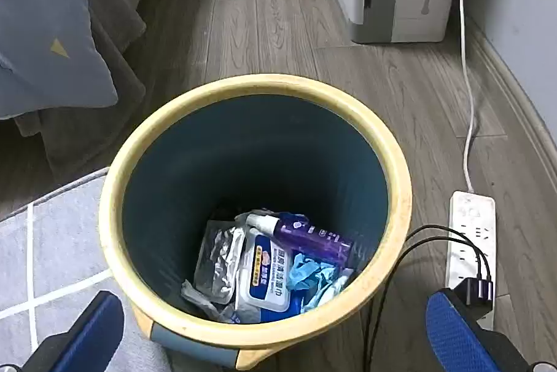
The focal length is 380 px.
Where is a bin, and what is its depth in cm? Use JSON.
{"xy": [284, 143], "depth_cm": 41.0}
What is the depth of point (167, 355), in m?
0.261
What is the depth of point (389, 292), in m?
0.496
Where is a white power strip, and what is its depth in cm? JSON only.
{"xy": [471, 213], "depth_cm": 52.3}
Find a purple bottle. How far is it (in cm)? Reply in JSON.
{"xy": [295, 232], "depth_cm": 42.3}
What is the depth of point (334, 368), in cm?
44.7
